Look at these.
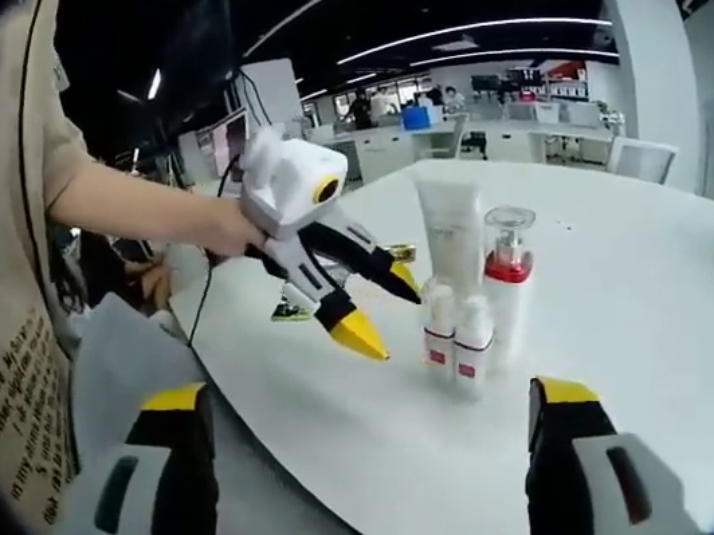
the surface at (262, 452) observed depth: 24.5 centimetres
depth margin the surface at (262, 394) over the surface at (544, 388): 22.8 centimetres
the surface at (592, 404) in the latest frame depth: 5.9 centimetres
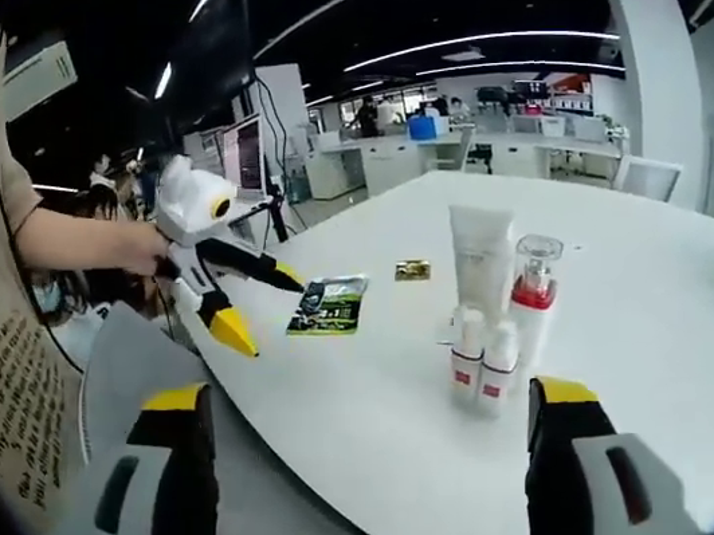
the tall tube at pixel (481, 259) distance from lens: 23.8 centimetres
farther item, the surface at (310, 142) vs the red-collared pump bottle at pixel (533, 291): the surface at (310, 142)
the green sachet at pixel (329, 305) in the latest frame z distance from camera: 47.8 centimetres
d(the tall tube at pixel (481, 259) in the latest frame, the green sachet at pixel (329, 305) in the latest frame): 29.6 centimetres
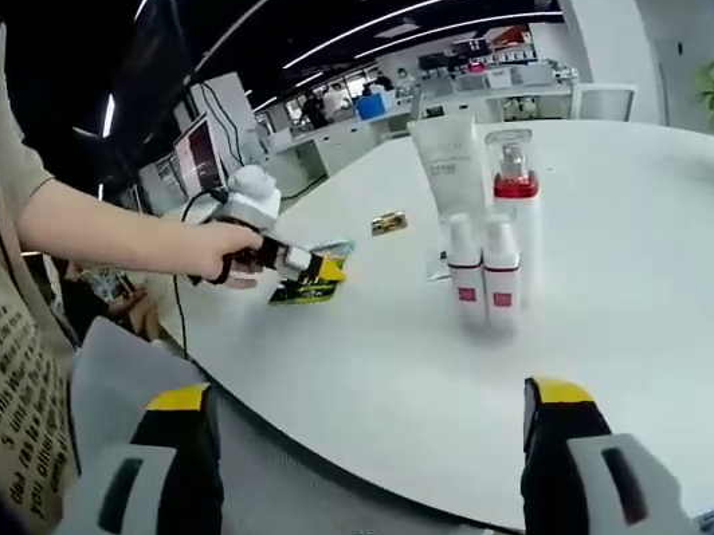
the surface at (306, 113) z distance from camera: 419.8 centimetres
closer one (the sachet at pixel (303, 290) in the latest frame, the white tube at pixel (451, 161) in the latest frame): the white tube
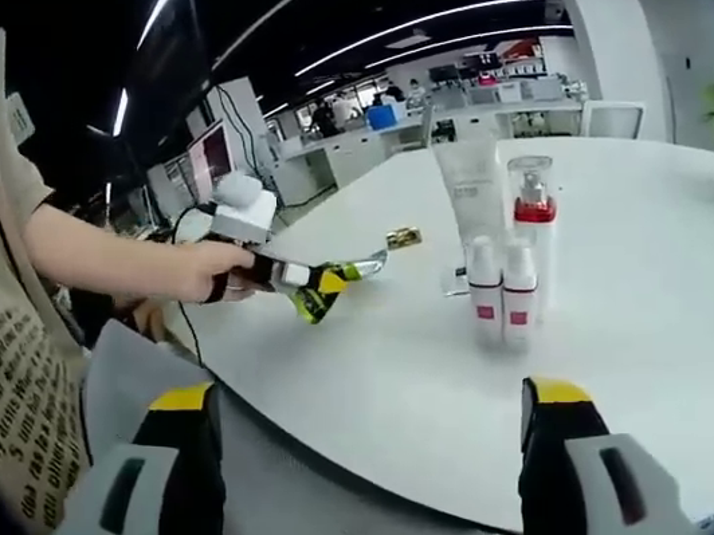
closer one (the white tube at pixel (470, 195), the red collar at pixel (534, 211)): the red collar
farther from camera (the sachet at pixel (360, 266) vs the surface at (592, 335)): the sachet at pixel (360, 266)
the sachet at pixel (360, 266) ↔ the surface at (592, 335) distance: 30.8 centimetres
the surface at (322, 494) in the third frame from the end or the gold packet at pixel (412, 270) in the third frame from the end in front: the surface at (322, 494) in the third frame from the end
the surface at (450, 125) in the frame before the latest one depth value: 20.5 centimetres
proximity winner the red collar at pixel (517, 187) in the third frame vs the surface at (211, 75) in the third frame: the red collar at pixel (517, 187) in the third frame
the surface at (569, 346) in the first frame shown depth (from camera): 24.8 centimetres
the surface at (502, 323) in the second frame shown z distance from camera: 19.6 centimetres
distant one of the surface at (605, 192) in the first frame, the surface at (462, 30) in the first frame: the surface at (462, 30) in the first frame
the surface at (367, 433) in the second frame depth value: 25.8 centimetres
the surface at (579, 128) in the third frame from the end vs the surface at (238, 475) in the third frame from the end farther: the surface at (579, 128) in the third frame from the end
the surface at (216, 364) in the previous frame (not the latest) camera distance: 35.4 centimetres
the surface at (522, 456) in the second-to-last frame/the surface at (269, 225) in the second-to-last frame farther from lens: the surface at (269, 225) in the second-to-last frame
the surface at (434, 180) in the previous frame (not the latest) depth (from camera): 24.3 centimetres
